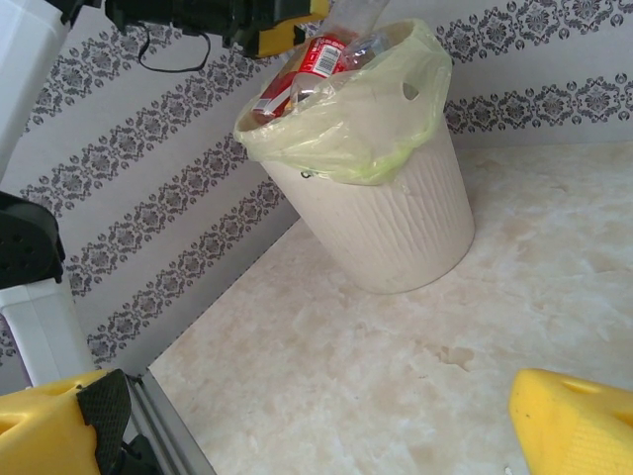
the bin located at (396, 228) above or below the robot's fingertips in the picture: Above.
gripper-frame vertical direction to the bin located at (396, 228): Down.
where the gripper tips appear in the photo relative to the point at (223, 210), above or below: Below.
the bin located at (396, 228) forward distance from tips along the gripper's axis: 14.8 in.
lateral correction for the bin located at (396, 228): 3.9 in right.
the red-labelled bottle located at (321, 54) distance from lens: 16.7 in.
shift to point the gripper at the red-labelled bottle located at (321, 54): 0.3 in right; 2.8 in up.
